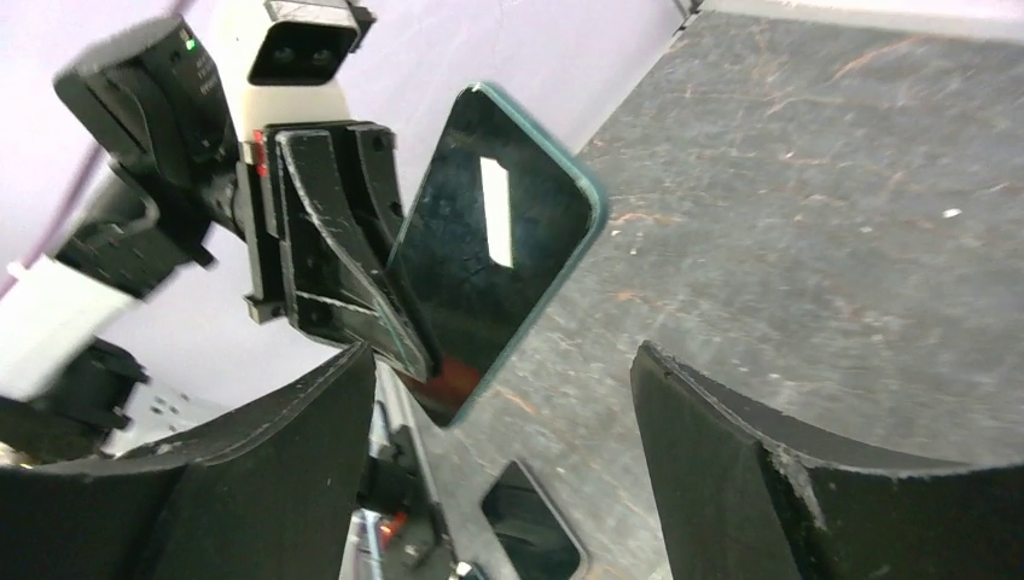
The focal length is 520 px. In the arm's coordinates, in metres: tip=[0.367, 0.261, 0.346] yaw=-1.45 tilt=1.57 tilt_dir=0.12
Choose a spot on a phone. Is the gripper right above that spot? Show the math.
Phone: at (506, 220)
Going straight down, the gripper lands at: (832, 557)
Gap right in the image ≈ 0.001 m
Gap up in the image ≈ 0.052 m
Image right, in the arm's axes = (cos(yaw), sin(yaw)) = (cos(-1.45), sin(-1.45)) = (0.121, -0.993)
Image up, in the arm's axes = (-sin(yaw), cos(yaw)) = (0.993, 0.121)
Move = gap right × image right + gap up × image up = 0.001 × (0.121, -0.993) + 0.052 × (0.993, 0.121) = (0.052, 0.005) m
Goal = tip + move = (0.367, 0.261) + (0.052, 0.005) = (0.419, 0.266) m
Distance to move = √(0.052² + 0.005²) = 0.052 m
Lined up (within 0.02 m)? 0.052 ≥ 0.02, so no
